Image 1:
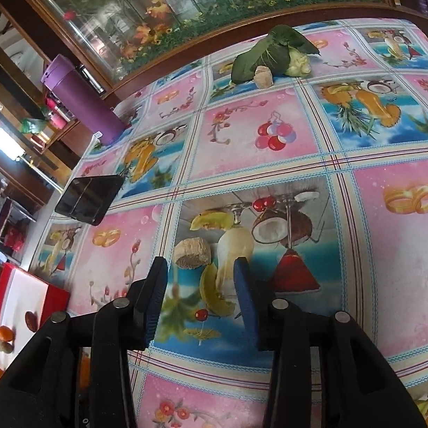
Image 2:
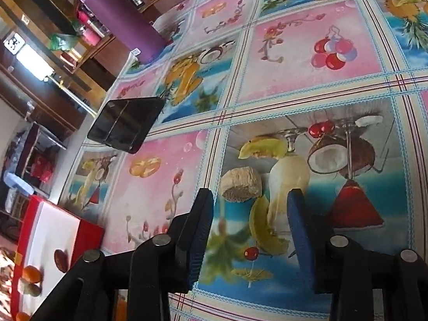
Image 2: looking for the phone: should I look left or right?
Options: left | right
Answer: left
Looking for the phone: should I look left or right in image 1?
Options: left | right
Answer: left
